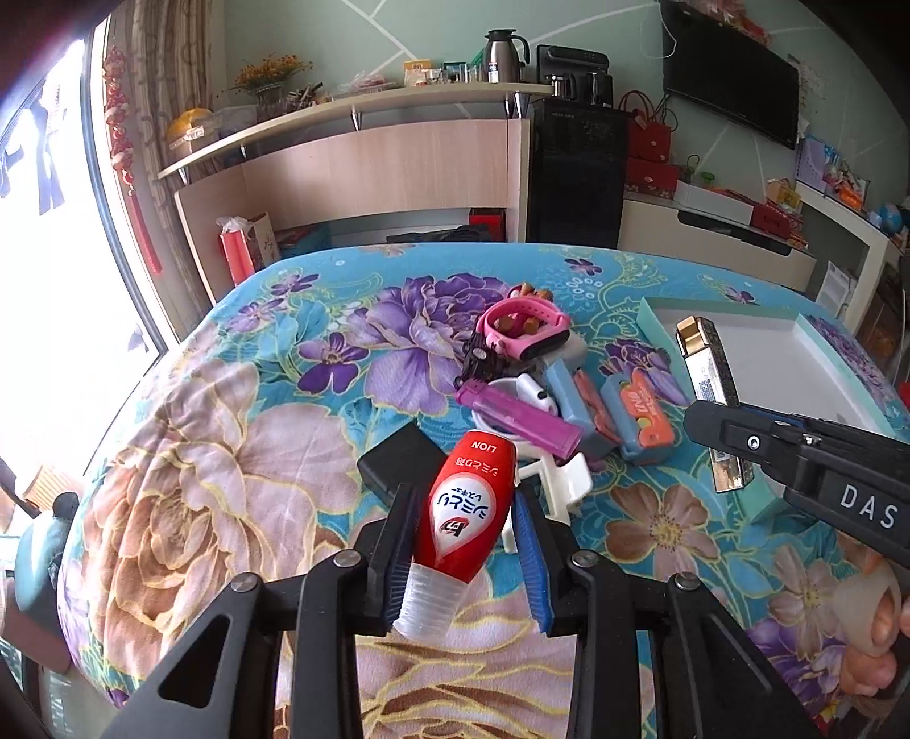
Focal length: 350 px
[request] Looking at the picture, what's the actual width of the pink watch?
[reply] 6.5cm
[request] What's the distance to the floral cloth from the camera position?
[reply] 20.2cm
[request] I want to know how far the pink watch is from the camera.
[reply] 23.8cm
[request] How far does the purple lighter lie from the point of view of this shot?
[reply] 18.8cm
